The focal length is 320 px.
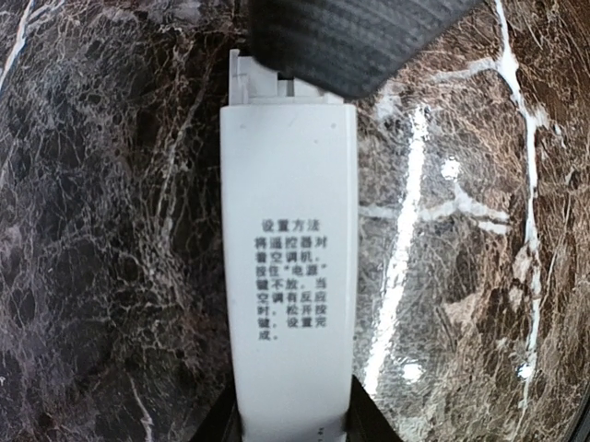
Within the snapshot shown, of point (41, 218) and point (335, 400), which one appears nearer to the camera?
point (335, 400)

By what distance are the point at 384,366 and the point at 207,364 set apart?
0.204 ft

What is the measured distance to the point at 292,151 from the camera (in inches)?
2.45

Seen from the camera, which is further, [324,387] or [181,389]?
[181,389]

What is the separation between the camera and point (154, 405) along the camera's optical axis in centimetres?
9.7

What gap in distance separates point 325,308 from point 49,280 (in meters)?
0.101

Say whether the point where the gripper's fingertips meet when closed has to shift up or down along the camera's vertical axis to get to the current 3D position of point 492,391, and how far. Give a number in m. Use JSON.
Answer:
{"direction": "down", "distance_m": 0.021}

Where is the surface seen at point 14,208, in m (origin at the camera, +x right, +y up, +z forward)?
(-0.107, 0.005, 0.092)

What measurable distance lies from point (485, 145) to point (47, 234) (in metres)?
0.168

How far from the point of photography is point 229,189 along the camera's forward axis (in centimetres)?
6.4

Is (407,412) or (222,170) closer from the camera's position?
(222,170)

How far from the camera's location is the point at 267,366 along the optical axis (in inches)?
2.66

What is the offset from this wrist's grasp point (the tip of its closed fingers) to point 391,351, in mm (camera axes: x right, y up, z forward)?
(35, 8, 10)

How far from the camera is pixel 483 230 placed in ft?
0.338

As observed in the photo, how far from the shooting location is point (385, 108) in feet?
0.327

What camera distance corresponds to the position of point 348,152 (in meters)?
0.063

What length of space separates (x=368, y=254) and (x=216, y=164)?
0.057 metres

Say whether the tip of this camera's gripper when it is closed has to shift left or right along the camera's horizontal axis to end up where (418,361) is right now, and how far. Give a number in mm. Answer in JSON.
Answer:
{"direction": "right", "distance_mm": 46}

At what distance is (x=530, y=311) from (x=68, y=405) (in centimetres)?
20.2

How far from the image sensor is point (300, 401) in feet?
0.225

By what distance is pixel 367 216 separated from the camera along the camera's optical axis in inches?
3.94

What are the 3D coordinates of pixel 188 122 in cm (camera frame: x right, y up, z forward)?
(-3.2, 3.2, 9.6)

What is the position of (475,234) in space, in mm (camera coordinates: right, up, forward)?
(69, -4, 103)

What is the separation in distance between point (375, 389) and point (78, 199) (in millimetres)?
127

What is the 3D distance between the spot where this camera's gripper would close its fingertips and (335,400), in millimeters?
27
